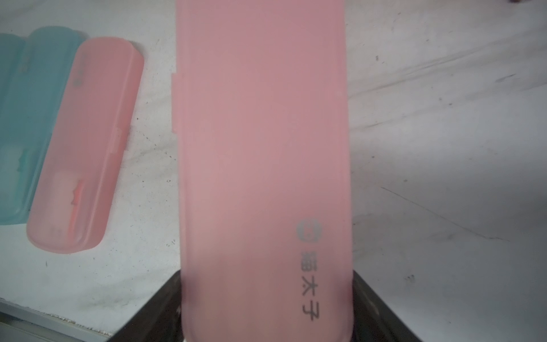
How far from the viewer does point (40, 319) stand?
0.194 metres

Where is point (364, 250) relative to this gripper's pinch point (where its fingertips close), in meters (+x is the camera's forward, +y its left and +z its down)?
(0.068, -0.082, 0.013)

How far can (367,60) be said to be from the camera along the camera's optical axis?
188 millimetres

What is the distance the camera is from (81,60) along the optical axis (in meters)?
0.217

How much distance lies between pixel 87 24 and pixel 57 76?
0.080 m

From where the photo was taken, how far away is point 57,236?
187mm

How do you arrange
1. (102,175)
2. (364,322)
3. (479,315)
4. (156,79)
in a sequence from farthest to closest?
1. (156,79)
2. (102,175)
3. (479,315)
4. (364,322)

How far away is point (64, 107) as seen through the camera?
21.0 cm

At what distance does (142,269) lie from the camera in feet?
0.613

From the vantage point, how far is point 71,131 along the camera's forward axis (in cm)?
20.3

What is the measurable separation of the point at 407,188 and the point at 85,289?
0.321 meters

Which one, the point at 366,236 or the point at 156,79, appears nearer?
the point at 366,236

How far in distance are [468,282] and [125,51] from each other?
0.380 m

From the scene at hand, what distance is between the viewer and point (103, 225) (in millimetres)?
196

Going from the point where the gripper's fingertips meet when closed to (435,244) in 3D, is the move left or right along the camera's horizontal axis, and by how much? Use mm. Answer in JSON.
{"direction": "right", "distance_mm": 137}

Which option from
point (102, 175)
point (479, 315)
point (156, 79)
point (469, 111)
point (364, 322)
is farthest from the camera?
point (156, 79)

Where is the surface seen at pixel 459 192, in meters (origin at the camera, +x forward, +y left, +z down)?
(0.160, -0.161, 0.017)

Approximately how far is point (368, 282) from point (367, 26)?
0.227 meters

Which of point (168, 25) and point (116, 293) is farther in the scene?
point (168, 25)

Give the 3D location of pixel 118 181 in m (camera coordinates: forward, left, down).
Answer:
(0.205, 0.159, 0.010)

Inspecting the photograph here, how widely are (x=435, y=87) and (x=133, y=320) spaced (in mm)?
256

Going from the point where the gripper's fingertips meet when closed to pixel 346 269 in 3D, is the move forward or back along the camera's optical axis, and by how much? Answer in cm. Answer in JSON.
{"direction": "back", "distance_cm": 2.4}

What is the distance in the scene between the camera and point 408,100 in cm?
17.7

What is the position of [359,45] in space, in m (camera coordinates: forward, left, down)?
(0.191, -0.093, -0.117)

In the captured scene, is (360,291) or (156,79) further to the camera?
(156,79)

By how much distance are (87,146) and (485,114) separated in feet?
1.237

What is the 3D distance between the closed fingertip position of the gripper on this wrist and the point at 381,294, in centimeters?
12.0
